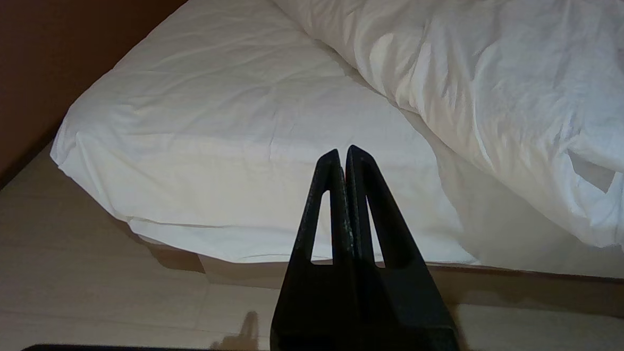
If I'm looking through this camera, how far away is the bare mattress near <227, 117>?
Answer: 57.4 centimeters.
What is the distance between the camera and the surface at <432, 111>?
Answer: 48.7 centimeters.
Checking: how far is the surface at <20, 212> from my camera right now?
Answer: 113.5 centimeters.
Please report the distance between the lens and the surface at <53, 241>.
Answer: 105.6 centimeters.
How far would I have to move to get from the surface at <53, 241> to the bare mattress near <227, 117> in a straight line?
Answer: 86.3 centimeters.
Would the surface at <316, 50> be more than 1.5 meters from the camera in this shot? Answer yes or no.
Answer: No.
